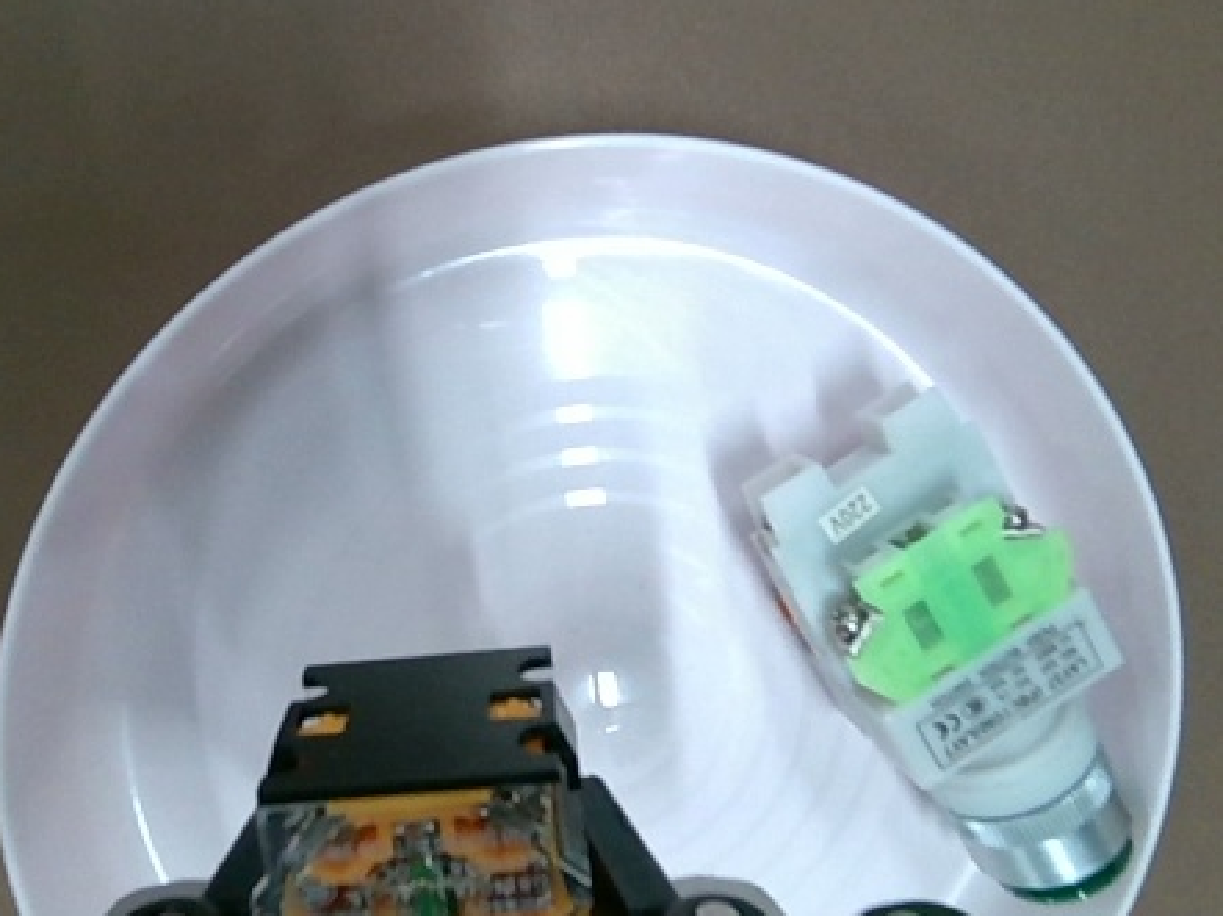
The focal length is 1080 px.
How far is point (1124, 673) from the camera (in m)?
0.176
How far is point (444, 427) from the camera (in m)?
0.168
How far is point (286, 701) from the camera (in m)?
0.172
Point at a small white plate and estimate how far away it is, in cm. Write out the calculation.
Pixel: (471, 416)
Endpoints: (35, 533), (1171, 579)
Apparent size = √((1171 - 35)² + (579 - 533)²) = 1137 px
Actual size ≈ 17.3 cm
Depth = focal length · actual size / apparent size = 1080 · 17.3 / 1137 = 16.4 cm
